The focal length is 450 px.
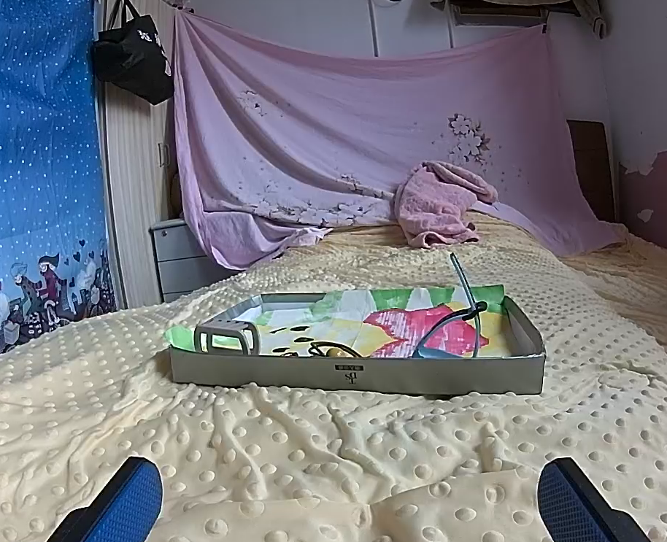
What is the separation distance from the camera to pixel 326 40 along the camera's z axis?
187.2 cm

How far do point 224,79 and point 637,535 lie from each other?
2065 millimetres

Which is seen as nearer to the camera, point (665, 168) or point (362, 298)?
point (362, 298)

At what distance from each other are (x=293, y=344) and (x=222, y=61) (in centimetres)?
177.5

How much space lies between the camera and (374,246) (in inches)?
54.75

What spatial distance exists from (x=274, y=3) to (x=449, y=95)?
0.94 meters

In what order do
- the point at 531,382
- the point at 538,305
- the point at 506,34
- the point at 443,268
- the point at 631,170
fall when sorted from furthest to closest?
the point at 506,34, the point at 631,170, the point at 443,268, the point at 538,305, the point at 531,382

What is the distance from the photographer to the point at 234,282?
0.81 m

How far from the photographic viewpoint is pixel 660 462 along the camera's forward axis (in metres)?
0.21

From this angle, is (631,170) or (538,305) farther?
(631,170)

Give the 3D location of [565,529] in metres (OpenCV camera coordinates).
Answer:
(0.053, 0.057, 0.079)

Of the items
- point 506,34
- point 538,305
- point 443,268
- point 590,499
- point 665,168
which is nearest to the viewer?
point 590,499

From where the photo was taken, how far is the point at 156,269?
1.67 meters

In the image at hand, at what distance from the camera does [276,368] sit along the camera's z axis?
1.235 feet

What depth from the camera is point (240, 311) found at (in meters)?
0.59

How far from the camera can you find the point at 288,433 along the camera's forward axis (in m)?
0.30

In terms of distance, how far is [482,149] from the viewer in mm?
1763

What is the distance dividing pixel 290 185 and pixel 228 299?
3.504 ft

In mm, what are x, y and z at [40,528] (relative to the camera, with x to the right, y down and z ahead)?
(-189, 154, 203)

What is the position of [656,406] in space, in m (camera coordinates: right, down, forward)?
(0.245, 0.094, 0.263)

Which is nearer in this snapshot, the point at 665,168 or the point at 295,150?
the point at 665,168

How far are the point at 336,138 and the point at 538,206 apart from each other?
0.87 m

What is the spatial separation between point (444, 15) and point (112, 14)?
1398 millimetres
